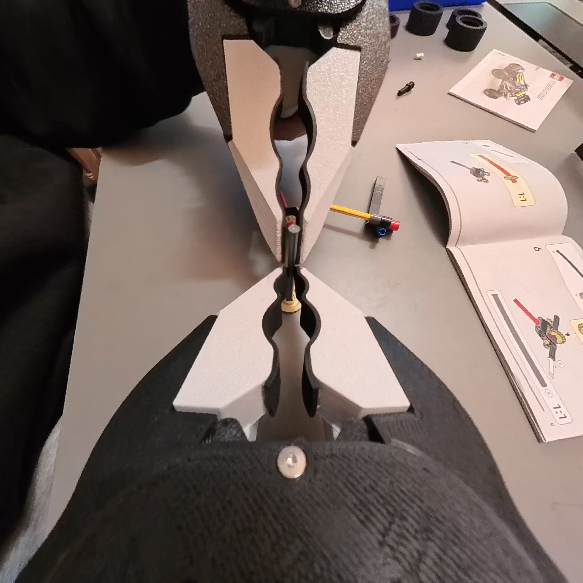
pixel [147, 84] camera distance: 19.1 centimeters
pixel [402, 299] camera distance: 17.8 centimeters
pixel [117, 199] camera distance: 20.6 centimeters
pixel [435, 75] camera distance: 30.9 centimeters
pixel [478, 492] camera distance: 4.9 centimeters
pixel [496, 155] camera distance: 23.0 centimeters
